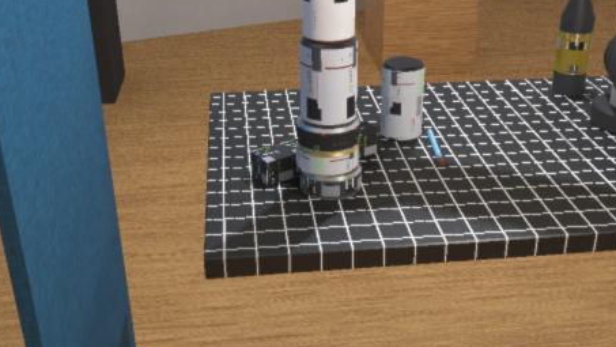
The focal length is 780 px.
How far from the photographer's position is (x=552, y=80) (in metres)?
1.43

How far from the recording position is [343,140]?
1.01m

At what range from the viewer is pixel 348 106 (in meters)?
1.01

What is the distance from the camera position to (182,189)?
2505 mm

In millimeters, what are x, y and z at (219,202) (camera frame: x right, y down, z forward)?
(-119, 39, 1056)

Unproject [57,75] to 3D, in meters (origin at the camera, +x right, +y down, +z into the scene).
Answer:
(-0.353, -0.138, 1.110)

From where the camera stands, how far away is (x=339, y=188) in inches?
41.09

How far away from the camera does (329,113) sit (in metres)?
1.00

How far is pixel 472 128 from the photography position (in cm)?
127.8

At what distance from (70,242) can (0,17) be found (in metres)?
0.38

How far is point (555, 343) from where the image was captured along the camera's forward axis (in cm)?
176.7

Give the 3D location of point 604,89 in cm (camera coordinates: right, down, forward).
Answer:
(55.5, -15.8, 144.2)

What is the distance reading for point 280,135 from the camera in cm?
126.2
